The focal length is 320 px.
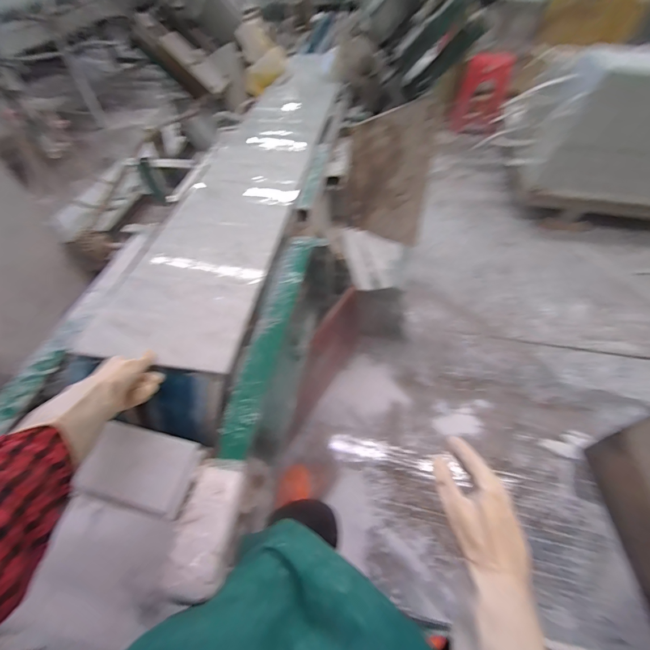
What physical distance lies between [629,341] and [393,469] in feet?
3.77

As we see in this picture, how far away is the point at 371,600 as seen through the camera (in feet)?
1.36

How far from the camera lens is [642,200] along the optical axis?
160.4 cm

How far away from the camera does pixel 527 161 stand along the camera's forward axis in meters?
1.71

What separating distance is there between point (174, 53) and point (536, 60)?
6.235ft

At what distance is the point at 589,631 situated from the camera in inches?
33.94

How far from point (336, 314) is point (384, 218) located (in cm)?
68.1

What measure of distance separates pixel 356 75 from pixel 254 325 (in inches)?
49.83

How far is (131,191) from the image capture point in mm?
1966

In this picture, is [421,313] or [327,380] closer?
[327,380]

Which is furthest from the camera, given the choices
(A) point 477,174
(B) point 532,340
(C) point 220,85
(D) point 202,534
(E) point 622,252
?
(A) point 477,174

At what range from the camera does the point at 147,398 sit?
0.52m

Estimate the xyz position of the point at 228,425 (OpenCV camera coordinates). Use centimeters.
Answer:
(-16.6, 17.3, 55.0)

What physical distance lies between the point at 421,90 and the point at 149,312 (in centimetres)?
127.6

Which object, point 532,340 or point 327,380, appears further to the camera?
point 532,340

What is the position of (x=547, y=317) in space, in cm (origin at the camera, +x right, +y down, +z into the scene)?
(103.7, -3.6, 149.0)

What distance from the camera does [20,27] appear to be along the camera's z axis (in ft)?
5.12

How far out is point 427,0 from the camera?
1.03 m

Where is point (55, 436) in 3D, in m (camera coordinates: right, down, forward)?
(-0.297, 0.123, 0.352)

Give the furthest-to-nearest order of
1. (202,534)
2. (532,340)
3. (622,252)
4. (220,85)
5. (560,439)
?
(622,252) > (532,340) > (220,85) > (560,439) > (202,534)

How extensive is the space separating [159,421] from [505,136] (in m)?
2.64

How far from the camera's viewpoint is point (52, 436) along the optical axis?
34.6 centimetres

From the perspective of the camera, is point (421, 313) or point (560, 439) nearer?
point (560, 439)
